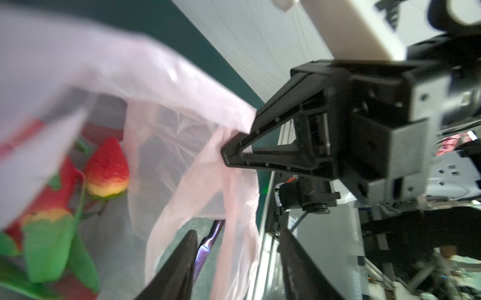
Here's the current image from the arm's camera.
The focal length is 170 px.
Operator: Should the TCP slide left or right to align with the red toy strawberry?
Robot: From what I can see, left.
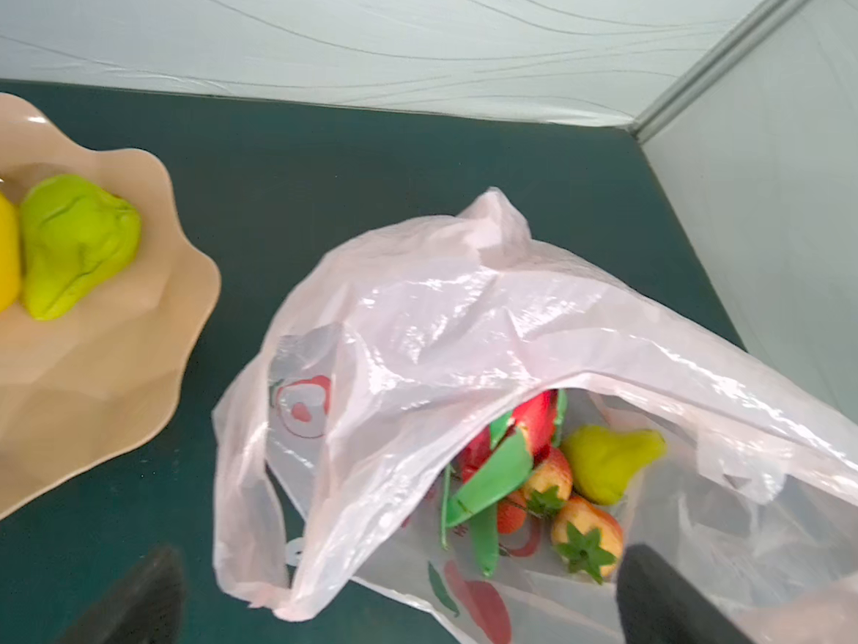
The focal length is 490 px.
Operator: Should the TCP slide left or right to align with the plastic bag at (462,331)?
Robot: From what I can see, right.
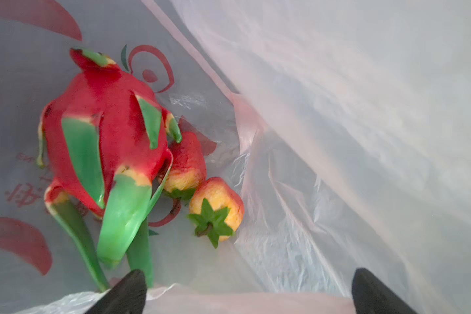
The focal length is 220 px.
Operator: Should the TCP slide left or right to align with the red-green dragon fruit at (107,145)?
Robot: From what I can see, left.
